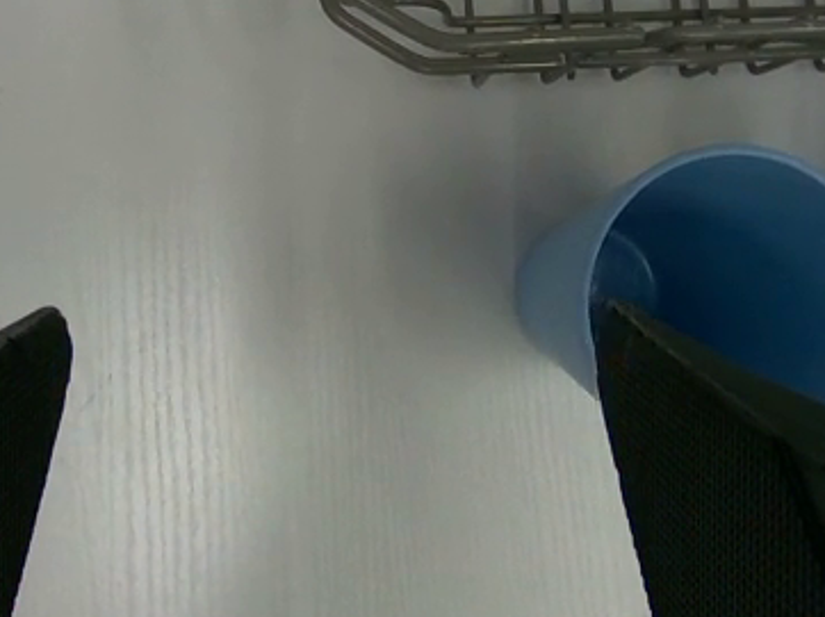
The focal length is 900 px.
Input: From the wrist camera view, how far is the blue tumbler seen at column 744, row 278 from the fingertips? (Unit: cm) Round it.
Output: 20 cm
